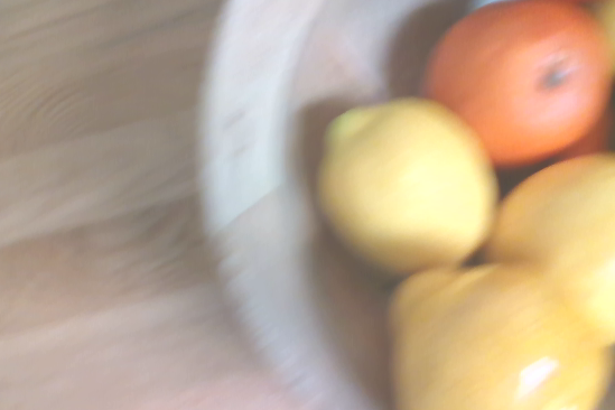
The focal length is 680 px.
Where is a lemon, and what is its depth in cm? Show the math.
Position in the image: (409, 188)
Opposite edges: (320, 203), (490, 168)
Size in pixels = sqrt((490 - 320)^2 + (203 - 168)^2) = 174 px
Actual size ≈ 8.3 cm
Distance from the camera = focal length * actual size / size in pixels = 680 * 8.3 / 174 = 32.4 cm
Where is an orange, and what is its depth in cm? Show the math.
Position in the image: (521, 66)
Opposite edges: (469, 15), (585, 133)
Size in pixels = sqrt((585 - 469)^2 + (133 - 15)^2) = 165 px
Actual size ≈ 7.9 cm
Distance from the camera = focal length * actual size / size in pixels = 680 * 7.9 / 165 = 32.6 cm
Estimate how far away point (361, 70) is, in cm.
35.8
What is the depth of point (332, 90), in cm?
34.9
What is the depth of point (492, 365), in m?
0.249
